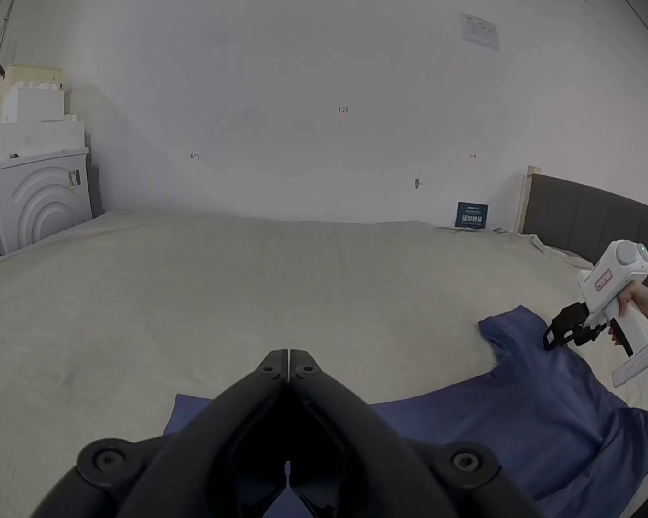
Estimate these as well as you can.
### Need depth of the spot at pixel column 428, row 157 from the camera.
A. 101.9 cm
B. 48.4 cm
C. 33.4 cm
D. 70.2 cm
A

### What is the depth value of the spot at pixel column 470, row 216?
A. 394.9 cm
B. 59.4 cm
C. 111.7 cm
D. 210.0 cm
C

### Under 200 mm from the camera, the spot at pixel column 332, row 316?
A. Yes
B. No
B

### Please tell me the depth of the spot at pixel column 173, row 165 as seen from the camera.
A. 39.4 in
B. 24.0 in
A

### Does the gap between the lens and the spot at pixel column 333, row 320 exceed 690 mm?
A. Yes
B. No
B

